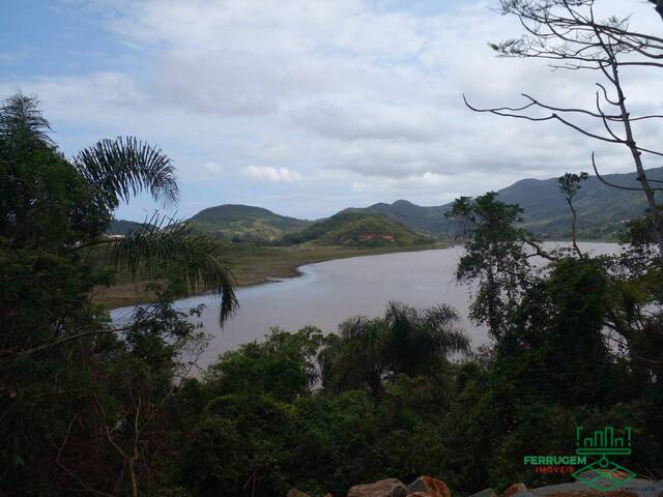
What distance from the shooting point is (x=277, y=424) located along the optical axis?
758 cm

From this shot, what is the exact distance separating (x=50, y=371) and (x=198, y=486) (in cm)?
276

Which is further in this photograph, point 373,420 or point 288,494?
point 373,420

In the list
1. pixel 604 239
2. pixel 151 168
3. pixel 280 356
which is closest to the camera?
pixel 151 168

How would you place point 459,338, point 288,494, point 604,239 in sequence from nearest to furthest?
point 288,494, point 459,338, point 604,239

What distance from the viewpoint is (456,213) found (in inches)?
434

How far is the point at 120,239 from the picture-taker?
20.7 ft

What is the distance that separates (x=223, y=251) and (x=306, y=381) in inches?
176

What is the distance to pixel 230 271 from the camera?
6531 millimetres

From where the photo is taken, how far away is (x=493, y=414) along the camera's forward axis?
7.25 m

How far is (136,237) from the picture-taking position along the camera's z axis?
626 cm

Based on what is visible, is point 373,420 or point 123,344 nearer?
point 123,344

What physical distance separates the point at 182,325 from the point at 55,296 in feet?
4.63

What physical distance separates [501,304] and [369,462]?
5.10m

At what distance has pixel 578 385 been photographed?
724cm

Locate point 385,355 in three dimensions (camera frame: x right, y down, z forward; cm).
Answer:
(128, 253, 1132)

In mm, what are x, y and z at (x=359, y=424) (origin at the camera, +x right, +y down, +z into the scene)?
(434, 2674, 7316)

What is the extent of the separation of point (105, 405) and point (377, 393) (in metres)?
7.72

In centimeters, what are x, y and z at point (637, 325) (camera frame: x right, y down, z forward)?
(545, 137, 855)

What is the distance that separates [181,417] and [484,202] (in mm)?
7596

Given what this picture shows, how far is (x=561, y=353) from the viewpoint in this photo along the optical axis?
7.60 metres

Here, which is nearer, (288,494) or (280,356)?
(288,494)

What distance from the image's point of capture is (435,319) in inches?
463
